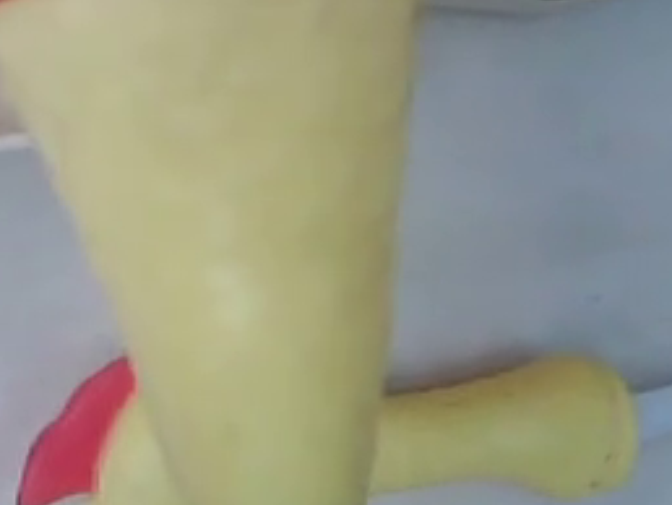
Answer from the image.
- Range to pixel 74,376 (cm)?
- 30.8 centimetres
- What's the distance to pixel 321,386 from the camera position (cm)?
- 10.8 centimetres
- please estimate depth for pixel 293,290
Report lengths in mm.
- 105 millimetres
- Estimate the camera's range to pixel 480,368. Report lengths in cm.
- 37.2 centimetres
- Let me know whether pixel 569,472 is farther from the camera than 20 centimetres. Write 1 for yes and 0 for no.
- 1
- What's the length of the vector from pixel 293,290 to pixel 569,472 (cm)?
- 25.9 centimetres
